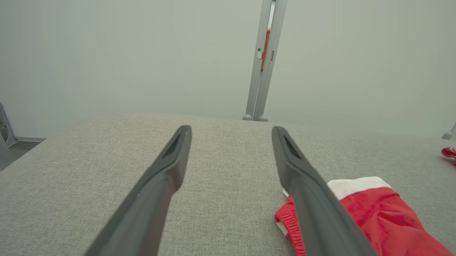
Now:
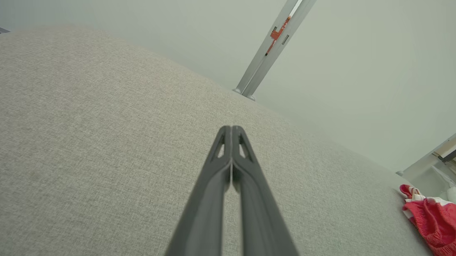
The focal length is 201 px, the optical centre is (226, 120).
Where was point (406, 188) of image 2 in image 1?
[449, 151]
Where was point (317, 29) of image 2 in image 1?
[296, 35]
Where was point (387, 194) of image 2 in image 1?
[431, 163]
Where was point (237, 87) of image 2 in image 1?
[246, 113]
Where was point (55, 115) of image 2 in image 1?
[92, 198]
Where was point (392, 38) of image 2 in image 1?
[371, 13]
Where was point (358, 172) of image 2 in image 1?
[390, 152]
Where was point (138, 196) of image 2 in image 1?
[175, 246]
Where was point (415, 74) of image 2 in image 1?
[411, 35]
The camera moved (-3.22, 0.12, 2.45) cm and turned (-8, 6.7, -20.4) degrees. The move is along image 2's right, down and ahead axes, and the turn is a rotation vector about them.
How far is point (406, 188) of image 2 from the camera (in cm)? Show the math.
Match in image 1: (449, 151)
Lens distortion: too large to triangulate
Depth by eye ≈ 45.4 cm
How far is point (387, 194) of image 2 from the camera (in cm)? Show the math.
Match in image 1: (431, 163)
Lens distortion: too large to triangulate
Depth by eye ≈ 43.0 cm
